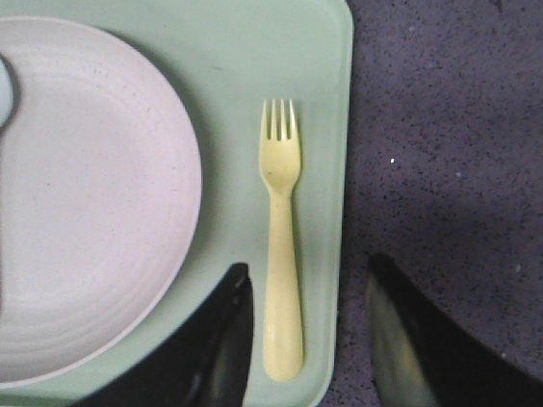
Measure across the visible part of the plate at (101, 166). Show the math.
Physical span: about 17.7 cm
Opposite edges: (100, 31), (100, 352)
Apparent span = 352 - 31 = 321 px
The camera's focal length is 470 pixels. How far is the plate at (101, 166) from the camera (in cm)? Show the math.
Depth = focal length * physical span / apparent span = 470 * 17.7 / 321 = 25.9 cm
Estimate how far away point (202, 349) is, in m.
0.076
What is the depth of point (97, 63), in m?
0.294
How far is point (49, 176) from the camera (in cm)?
27.9
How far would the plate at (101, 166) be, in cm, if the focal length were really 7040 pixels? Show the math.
Depth = focal length * physical span / apparent span = 7040 * 17.7 / 321 = 388.2 cm
